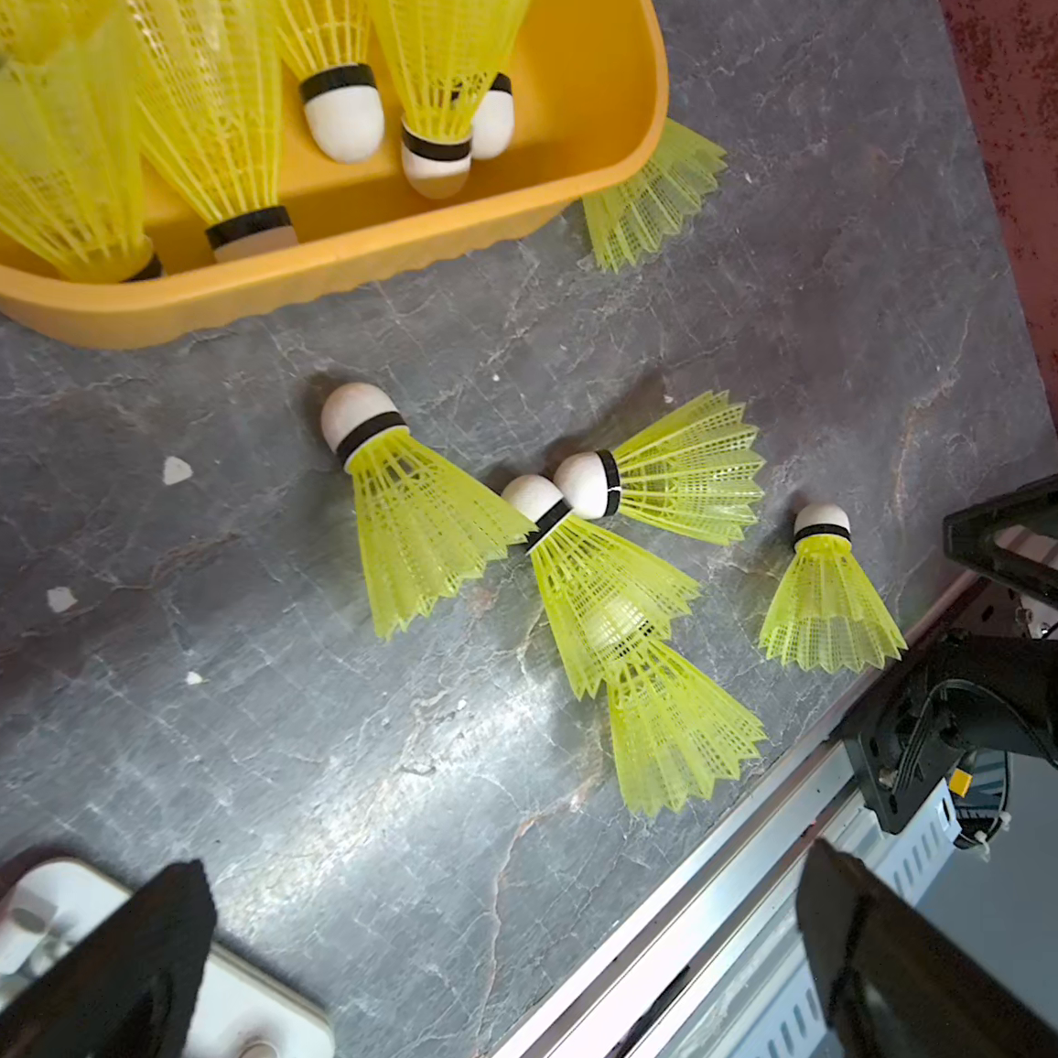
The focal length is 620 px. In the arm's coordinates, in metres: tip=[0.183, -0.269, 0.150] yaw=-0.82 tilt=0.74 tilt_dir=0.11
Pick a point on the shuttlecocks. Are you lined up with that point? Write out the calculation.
Shuttlecocks: at (426, 536)
Where the gripper would land, going straight down: (317, 730)
Error right in the image ≈ 0.022 m
Error up in the image ≈ 0.062 m
Image right, in the arm's axes = (cos(yaw), sin(yaw)) = (cos(-0.82), sin(-0.82)) = (0.682, -0.731)
Image up, in the arm's axes = (-sin(yaw), cos(yaw)) = (0.731, 0.682)
Move = error right × image right + error up × image up = 0.022 × (0.682, -0.731) + 0.062 × (0.731, 0.682) = (0.060, 0.026) m
Target = tip + move = (0.183, -0.269) + (0.060, 0.026) = (0.243, -0.243) m
Distance to move = √(0.060² + 0.026²) = 0.065 m
Lined up (within 0.02 m)? 0.065 ≥ 0.02, so no
